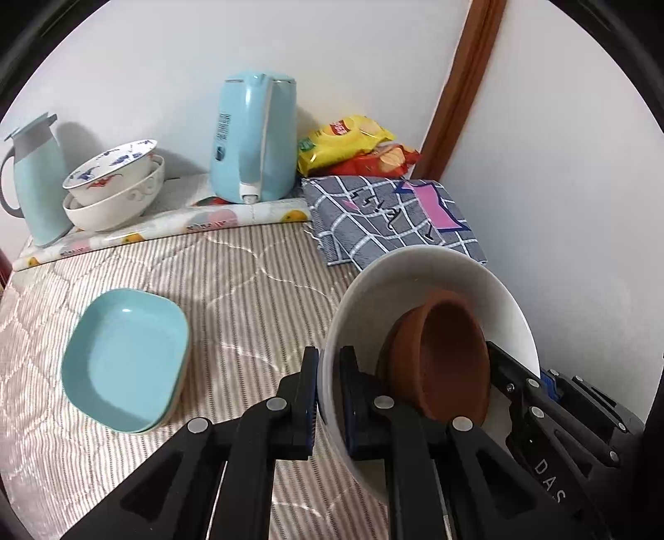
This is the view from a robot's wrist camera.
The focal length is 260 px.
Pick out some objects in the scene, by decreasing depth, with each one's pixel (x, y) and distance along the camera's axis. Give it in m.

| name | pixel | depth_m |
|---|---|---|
| yellow chip bag | [347, 138] | 0.390 |
| red snack bag | [390, 160] | 0.366 |
| gray checkered cloth | [358, 220] | 0.305 |
| light blue electric kettle | [254, 159] | 0.269 |
| brown bowl | [437, 362] | 0.124 |

